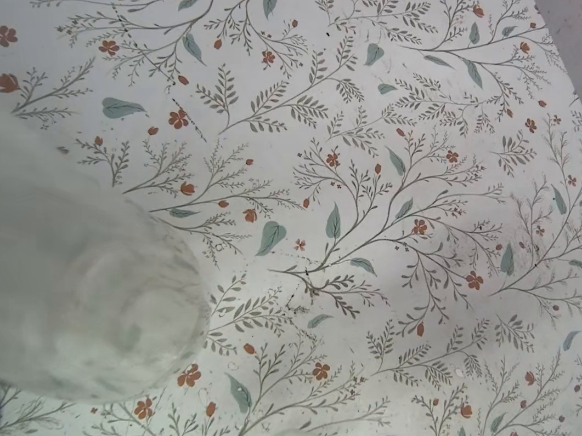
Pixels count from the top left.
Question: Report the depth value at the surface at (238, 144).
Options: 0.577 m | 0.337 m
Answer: 0.337 m

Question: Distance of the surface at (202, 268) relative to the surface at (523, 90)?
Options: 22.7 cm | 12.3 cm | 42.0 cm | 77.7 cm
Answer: 42.0 cm

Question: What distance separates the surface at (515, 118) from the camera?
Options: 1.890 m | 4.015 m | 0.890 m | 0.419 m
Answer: 0.419 m

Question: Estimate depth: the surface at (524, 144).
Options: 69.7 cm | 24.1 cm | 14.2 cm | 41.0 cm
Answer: 41.0 cm

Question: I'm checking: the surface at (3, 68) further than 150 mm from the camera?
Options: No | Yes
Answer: Yes

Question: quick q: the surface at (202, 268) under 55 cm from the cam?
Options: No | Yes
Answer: Yes

